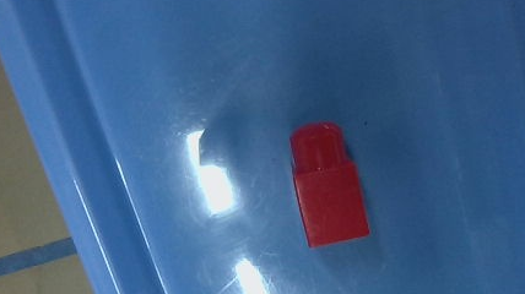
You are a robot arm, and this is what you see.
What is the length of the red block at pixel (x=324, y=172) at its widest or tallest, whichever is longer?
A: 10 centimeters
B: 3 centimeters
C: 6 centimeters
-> C
